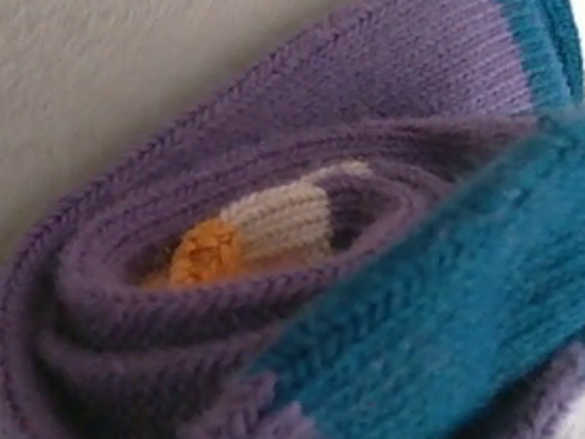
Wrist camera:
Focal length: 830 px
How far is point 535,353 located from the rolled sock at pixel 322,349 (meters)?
0.019
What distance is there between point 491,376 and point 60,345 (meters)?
0.036
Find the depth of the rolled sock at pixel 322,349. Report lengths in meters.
0.059
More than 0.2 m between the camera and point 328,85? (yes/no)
no
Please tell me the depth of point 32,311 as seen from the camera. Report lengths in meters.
0.075
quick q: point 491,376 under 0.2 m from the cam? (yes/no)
yes
